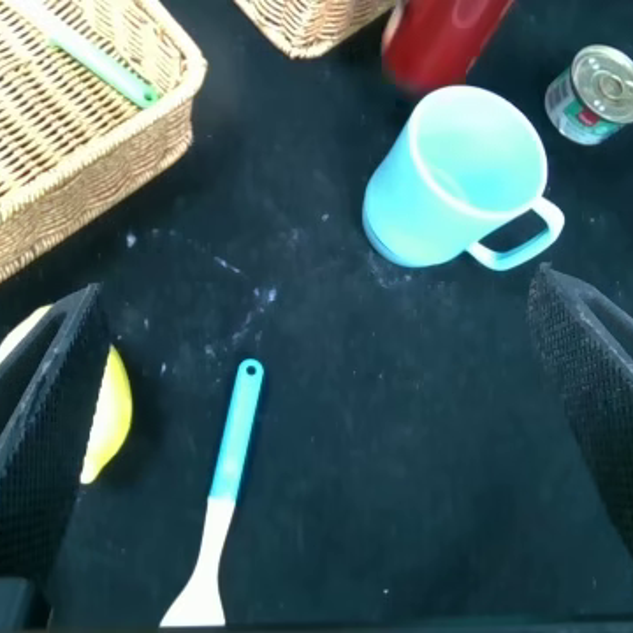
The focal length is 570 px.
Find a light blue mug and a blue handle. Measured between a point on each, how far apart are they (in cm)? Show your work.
Light blue mug: pixel (461, 176), depth ≈ 34.9 cm
Blue handle: pixel (250, 375), depth ≈ 31.8 cm
Difference in the image plane ≈ 17.5 cm
Depth difference = 34.9 - 31.8 = 3.1 cm
Distance = √(difference in the image plane² + depth difference²) = √(17.5² + 3.1²) = 17.8 cm
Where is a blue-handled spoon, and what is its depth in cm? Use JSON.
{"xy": [203, 603], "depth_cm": 29.3}
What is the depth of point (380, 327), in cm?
36.1
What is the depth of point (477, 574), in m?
0.329
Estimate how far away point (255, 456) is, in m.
0.322
